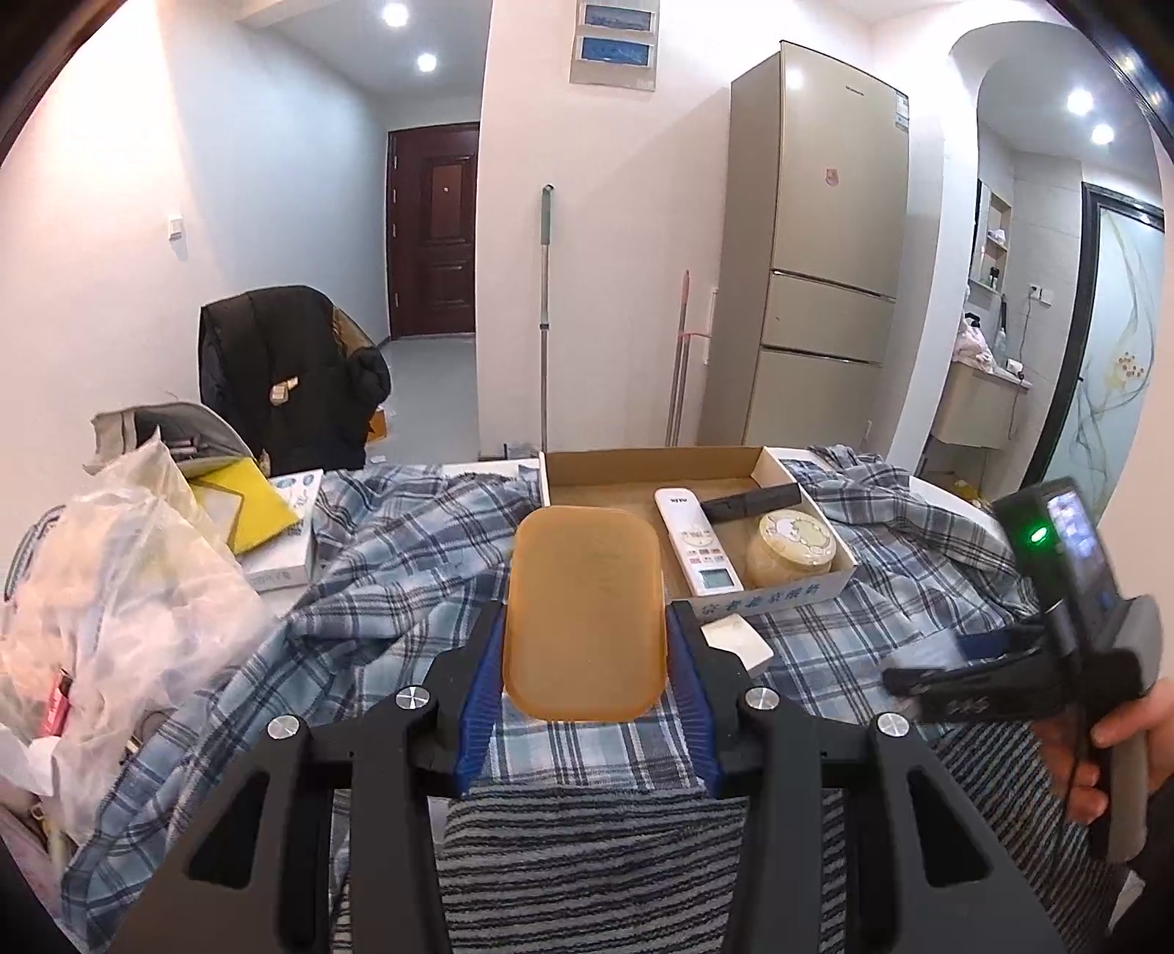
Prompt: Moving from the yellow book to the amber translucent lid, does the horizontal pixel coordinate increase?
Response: yes

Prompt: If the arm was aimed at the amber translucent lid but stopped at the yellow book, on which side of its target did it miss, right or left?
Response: left

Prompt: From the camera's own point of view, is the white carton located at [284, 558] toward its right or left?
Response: left

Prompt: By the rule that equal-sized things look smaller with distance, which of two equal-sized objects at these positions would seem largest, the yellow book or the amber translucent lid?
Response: the amber translucent lid

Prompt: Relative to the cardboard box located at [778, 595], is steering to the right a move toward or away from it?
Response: toward

